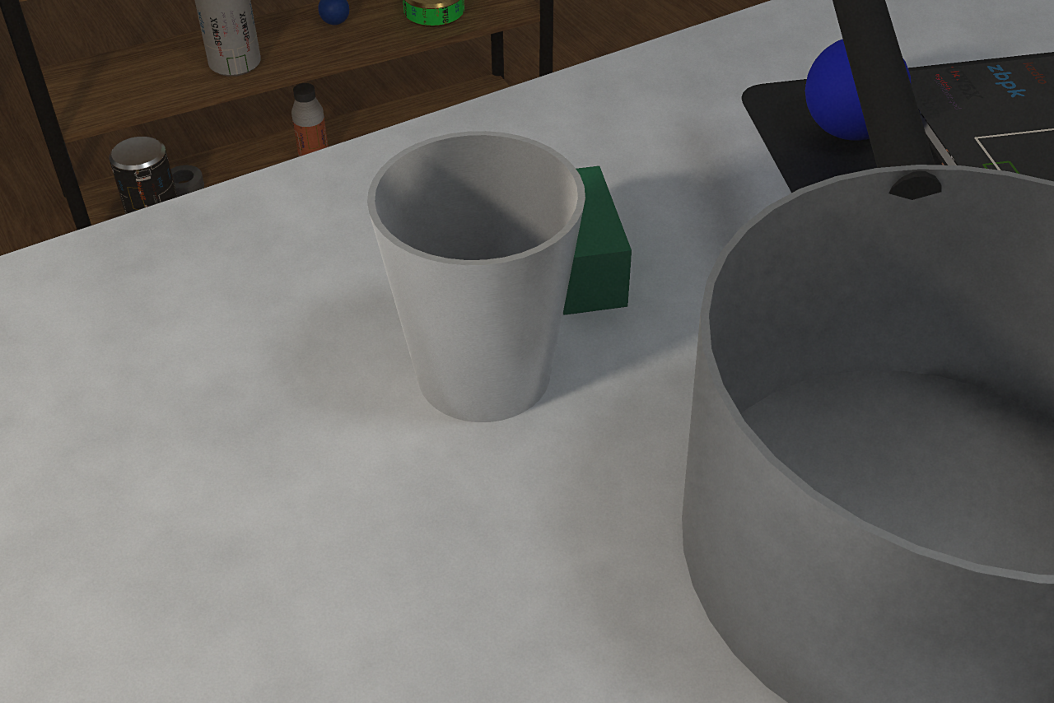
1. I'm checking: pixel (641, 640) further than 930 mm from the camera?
No.
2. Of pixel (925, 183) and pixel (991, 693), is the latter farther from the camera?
No.
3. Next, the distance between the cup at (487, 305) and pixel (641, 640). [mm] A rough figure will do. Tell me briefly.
Just about 143 mm.
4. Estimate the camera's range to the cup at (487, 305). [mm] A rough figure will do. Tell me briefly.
I'd say 491 mm.
